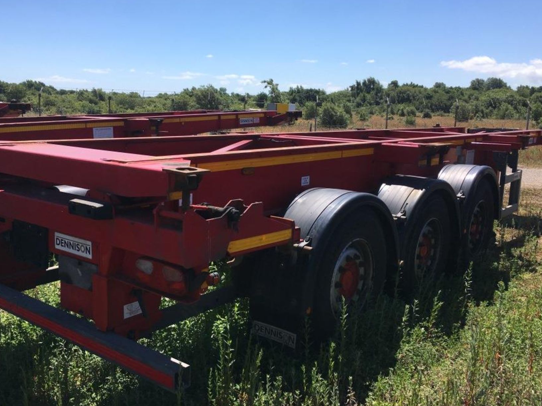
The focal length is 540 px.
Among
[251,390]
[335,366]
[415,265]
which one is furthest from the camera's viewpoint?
[415,265]

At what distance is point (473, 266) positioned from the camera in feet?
19.2

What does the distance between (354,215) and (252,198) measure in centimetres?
75

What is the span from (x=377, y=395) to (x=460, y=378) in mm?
521

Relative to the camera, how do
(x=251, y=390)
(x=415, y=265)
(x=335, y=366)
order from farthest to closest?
1. (x=415, y=265)
2. (x=335, y=366)
3. (x=251, y=390)

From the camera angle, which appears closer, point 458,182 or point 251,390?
point 251,390

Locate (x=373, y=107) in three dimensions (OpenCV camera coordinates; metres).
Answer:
(11.48, -10.70, 60.60)

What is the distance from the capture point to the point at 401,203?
448 centimetres

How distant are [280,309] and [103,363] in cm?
124

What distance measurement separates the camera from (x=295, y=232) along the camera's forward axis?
129 inches

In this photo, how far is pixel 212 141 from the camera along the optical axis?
5.31 meters

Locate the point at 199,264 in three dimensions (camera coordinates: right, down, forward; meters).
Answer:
(-0.35, 0.30, 2.62)

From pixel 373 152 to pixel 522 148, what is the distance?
337 cm

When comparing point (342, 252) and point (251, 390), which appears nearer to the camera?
point (251, 390)

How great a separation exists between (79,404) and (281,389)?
1183mm

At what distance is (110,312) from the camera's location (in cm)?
297

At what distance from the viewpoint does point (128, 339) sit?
9.59 feet

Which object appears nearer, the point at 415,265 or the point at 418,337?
the point at 418,337

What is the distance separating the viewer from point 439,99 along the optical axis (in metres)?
61.7

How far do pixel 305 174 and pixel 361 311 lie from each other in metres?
1.10

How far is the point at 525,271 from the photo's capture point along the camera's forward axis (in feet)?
19.6

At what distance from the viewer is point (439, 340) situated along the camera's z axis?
4101 millimetres

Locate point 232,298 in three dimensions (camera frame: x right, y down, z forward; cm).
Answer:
(-26, 65, 365)
